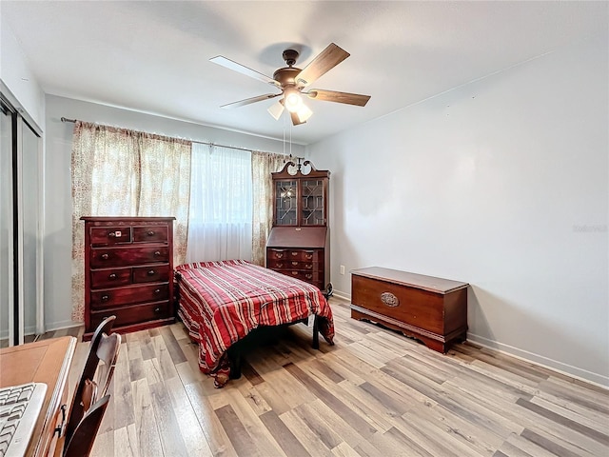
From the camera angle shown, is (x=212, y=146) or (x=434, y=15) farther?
(x=212, y=146)

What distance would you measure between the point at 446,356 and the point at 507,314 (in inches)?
26.4

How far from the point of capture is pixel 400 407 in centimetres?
182

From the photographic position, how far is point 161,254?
3.11 metres

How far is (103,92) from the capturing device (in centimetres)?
290

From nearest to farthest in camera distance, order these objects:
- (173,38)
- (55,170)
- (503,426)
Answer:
1. (503,426)
2. (173,38)
3. (55,170)

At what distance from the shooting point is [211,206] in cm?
392

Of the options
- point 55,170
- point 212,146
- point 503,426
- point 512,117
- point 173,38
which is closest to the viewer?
point 503,426

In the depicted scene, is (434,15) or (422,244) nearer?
(434,15)

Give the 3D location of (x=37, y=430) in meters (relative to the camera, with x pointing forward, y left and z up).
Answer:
(0.67, 0.65, -0.49)

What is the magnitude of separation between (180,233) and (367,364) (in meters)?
2.76

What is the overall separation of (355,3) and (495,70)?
1.61 m

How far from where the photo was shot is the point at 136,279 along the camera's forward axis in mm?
2988

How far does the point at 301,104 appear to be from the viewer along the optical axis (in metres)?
2.27

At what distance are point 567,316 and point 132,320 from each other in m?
3.99

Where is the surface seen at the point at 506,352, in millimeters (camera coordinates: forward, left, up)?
(2506, -1828, -1123)

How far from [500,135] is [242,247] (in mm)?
3404

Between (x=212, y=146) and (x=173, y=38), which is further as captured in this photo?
(x=212, y=146)

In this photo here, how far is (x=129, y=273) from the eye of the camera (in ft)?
9.68

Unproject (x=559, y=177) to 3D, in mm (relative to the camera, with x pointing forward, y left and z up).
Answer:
(2201, -2022, 404)

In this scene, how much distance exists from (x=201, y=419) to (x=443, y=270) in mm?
2585

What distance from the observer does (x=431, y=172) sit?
306 cm

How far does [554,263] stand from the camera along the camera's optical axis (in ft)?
7.32
